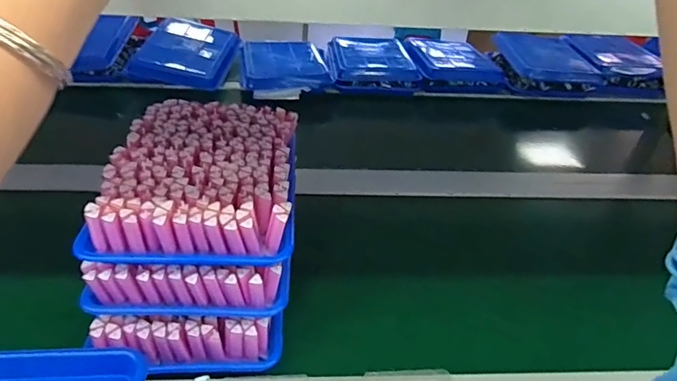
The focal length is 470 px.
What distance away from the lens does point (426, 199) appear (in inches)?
36.30

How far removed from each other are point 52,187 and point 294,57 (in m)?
0.731

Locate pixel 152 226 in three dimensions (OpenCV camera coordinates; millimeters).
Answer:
(-208, 40, 527)

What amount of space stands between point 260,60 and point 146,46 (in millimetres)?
328

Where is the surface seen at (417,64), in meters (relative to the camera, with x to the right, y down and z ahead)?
(0.226, -0.357, 1.344)

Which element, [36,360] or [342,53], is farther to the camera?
[342,53]

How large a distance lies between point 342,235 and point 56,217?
0.530 metres

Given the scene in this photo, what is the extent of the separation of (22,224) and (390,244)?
2.199ft

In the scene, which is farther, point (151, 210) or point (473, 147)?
point (473, 147)

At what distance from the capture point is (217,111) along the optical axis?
0.737 metres

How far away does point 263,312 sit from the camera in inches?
23.27

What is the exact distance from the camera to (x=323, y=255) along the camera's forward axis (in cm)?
94.9

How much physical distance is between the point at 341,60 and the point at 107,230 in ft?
3.120

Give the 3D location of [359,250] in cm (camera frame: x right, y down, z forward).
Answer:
(4.2, 11.9, 93.6)

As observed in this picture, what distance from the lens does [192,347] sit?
22.80 inches

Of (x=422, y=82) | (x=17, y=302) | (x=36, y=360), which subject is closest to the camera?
(x=36, y=360)

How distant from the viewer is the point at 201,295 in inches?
22.66

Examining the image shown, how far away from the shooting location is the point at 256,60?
1329mm

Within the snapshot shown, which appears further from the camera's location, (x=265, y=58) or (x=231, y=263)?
(x=265, y=58)

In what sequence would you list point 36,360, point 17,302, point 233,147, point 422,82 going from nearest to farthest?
point 36,360, point 233,147, point 17,302, point 422,82

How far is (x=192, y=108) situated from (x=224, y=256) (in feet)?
0.939

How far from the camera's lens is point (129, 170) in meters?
0.591

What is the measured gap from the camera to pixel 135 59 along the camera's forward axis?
1335 mm
